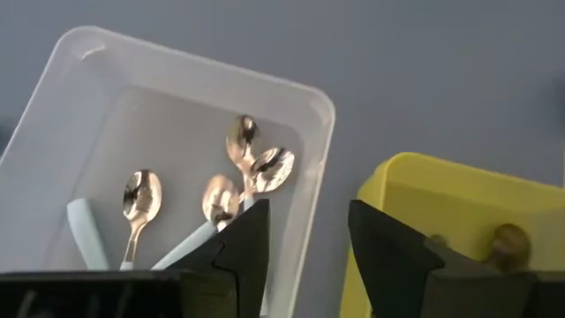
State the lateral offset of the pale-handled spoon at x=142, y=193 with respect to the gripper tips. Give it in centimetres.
Roughly 12.4cm to the left.
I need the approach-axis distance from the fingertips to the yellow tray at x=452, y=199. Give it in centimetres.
I'd say 13.7cm.
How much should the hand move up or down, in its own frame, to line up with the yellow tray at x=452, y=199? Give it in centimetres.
It's 6.5cm down in the gripper's frame.
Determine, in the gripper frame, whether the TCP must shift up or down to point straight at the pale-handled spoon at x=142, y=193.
Shift down.
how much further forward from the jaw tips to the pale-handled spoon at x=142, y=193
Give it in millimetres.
108mm ahead.
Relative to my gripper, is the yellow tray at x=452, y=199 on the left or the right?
Easy: right.
